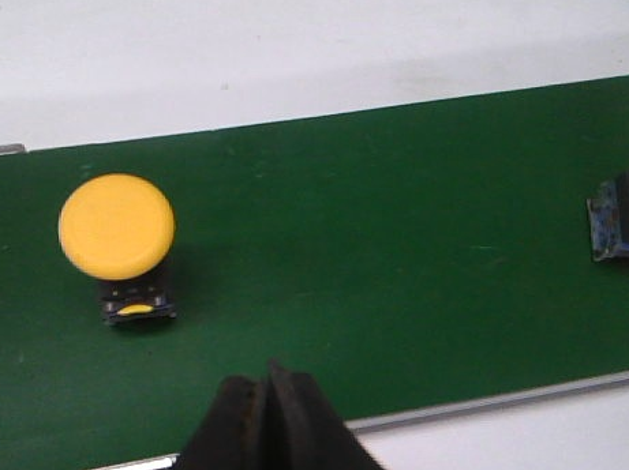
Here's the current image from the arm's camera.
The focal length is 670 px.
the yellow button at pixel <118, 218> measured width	3.9 cm
